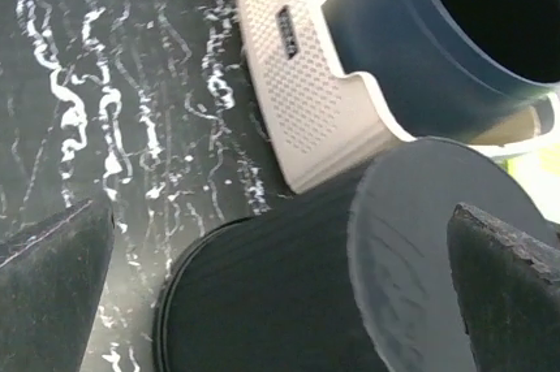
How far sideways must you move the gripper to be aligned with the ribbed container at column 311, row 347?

1.8 centimeters right

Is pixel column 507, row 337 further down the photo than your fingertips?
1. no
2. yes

2

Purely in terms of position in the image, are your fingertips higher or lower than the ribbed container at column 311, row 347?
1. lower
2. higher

2

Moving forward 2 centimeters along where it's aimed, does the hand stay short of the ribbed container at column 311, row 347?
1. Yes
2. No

1

